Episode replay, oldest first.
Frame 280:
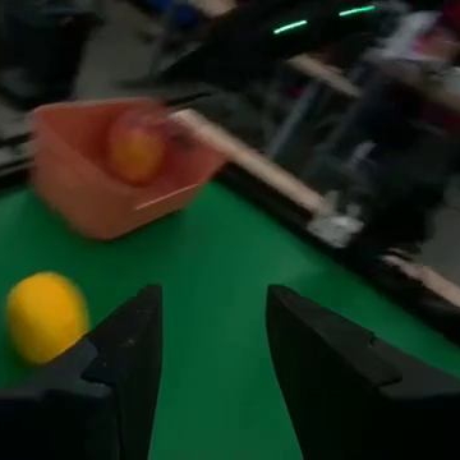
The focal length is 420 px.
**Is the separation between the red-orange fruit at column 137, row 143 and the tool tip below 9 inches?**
Nope

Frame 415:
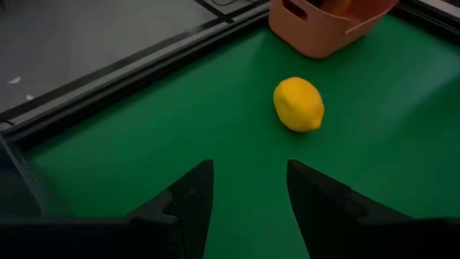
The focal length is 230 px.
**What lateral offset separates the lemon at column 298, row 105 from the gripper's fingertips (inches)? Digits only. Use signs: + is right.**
2.5

